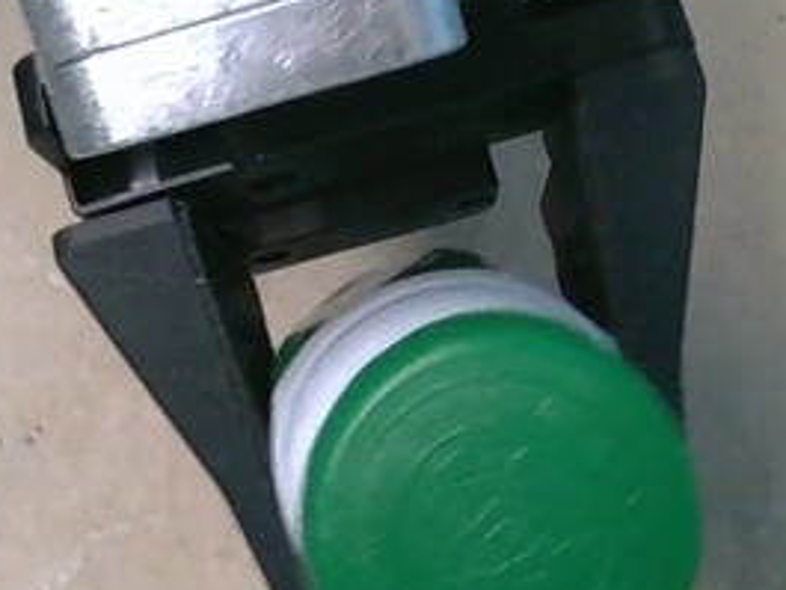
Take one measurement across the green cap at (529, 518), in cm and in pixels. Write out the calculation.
Actual span ≈ 3.9 cm
Edges: (304, 518), (701, 518)
Span in pixels = 701 − 304 = 397 px
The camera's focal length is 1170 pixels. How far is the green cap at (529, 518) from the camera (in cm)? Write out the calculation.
Distance from the camera = focal length × actual span ÷ span in pixels = 1170 × 3.9 ÷ 397 = 11.5 cm
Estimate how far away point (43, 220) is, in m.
0.36
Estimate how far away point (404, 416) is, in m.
0.11
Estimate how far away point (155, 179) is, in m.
0.18
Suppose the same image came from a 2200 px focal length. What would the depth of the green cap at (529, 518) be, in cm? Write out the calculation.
Distance from the camera = focal length × actual span ÷ span in pixels = 2200 × 3.9 ÷ 397 = 21.6 cm
